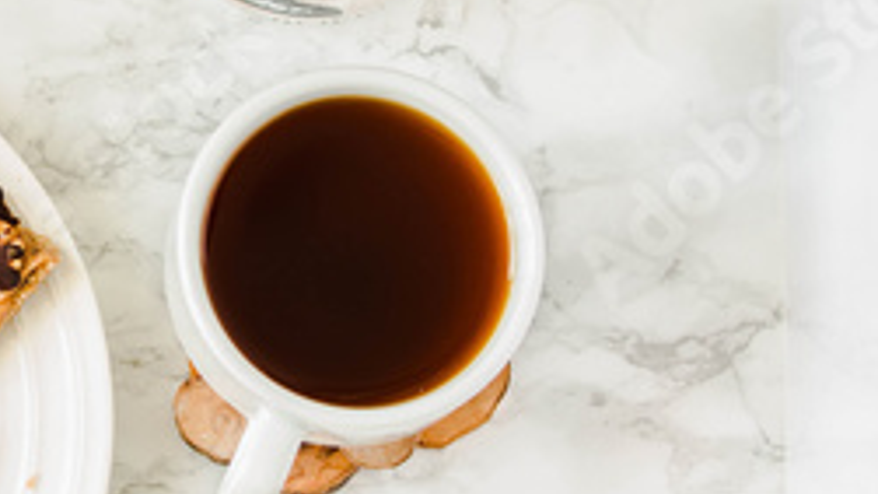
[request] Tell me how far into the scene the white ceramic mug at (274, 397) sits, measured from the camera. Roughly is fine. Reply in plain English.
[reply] It's 64 cm away.
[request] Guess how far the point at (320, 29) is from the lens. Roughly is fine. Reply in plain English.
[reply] 70 cm.
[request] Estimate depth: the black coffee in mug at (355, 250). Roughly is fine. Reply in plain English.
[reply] Roughly 67 cm.
